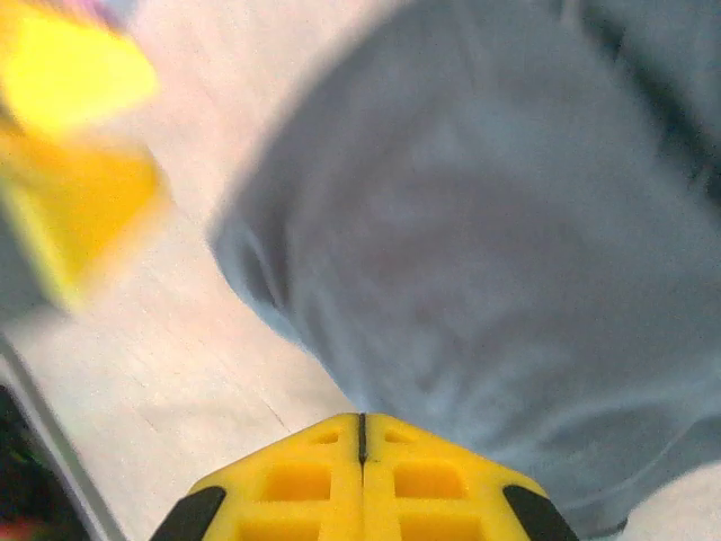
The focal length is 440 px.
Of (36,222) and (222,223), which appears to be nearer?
(36,222)

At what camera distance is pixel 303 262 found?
0.233m

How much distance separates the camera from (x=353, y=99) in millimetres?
255

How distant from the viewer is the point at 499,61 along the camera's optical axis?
9.04 inches

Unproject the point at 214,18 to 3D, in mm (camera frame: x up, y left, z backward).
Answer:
(235, 130, -407)

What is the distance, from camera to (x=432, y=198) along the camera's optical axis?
0.673ft

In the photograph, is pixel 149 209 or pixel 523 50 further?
pixel 523 50

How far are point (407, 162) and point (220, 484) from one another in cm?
17.5

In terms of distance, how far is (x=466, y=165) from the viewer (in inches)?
8.01

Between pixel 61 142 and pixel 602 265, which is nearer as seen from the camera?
pixel 61 142

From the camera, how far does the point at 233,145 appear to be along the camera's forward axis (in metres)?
0.361

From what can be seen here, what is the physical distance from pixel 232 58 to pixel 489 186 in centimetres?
29.1

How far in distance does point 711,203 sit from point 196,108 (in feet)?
1.231

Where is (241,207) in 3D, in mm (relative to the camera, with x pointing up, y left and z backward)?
(40, 70, -274)

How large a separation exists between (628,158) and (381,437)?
0.623 feet

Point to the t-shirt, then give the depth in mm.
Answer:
[496, 259], 193 mm

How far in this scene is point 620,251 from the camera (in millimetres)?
186

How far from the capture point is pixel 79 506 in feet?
1.132
